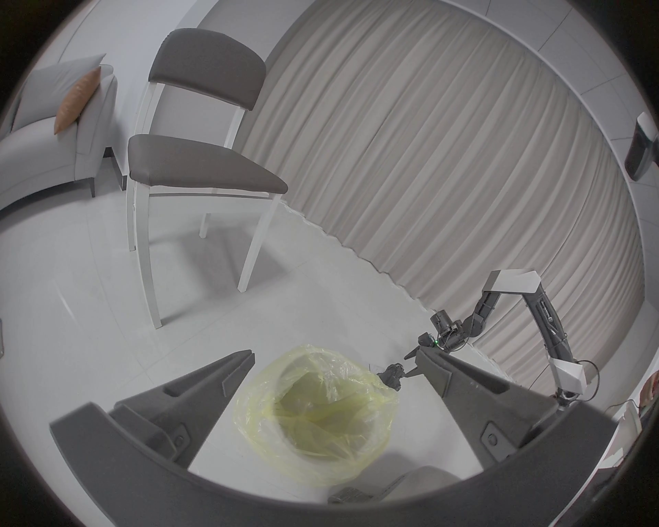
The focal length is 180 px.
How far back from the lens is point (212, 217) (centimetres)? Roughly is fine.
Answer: approximately 90 centimetres
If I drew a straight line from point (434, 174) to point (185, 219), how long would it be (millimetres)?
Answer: approximately 1667 millimetres
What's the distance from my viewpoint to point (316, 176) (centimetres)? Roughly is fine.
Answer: approximately 148 centimetres
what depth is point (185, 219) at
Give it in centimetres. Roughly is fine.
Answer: approximately 76 centimetres
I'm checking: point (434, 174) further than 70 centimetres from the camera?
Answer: yes
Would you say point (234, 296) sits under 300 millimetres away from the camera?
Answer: no
